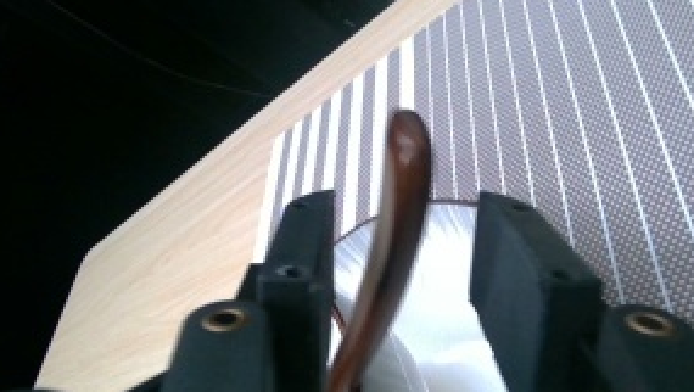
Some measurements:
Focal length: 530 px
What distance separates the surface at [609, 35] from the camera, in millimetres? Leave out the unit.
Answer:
222
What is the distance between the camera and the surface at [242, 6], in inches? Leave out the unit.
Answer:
58.9
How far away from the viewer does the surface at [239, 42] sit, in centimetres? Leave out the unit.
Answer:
155.0
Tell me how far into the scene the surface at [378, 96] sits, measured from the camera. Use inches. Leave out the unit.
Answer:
13.4
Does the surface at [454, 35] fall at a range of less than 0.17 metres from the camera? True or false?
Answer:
False
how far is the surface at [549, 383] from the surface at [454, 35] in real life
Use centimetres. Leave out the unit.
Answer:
26.1
